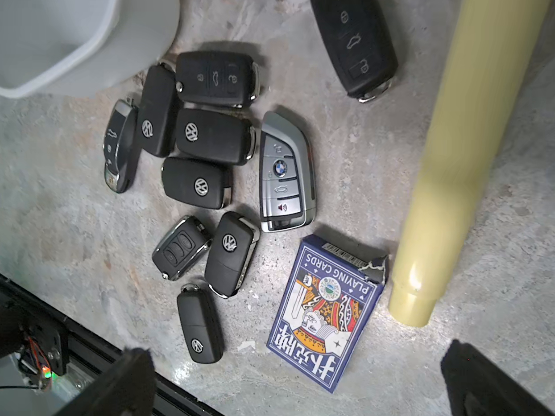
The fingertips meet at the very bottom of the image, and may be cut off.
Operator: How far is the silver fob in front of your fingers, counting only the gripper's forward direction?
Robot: 0.139 m
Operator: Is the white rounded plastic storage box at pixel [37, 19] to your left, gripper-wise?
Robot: yes
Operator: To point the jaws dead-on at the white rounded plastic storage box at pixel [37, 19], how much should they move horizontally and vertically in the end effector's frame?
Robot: left 0.229 m, up 0.128 m
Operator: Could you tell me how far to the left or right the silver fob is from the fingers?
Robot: left 0.005 m
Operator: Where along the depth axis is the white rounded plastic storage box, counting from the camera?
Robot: 0.267 m
